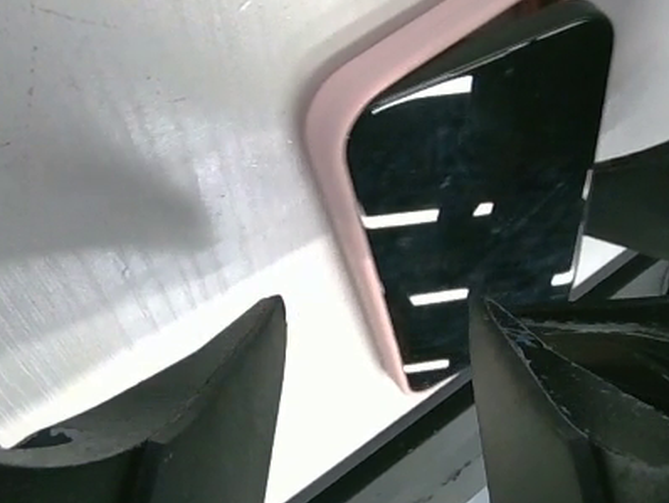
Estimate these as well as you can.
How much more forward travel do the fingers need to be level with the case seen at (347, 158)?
0.021m
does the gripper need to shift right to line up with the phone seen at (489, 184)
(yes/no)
yes
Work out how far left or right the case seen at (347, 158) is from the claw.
left by 0.006m
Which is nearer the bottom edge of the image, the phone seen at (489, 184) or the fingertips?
the fingertips
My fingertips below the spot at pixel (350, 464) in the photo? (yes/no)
no
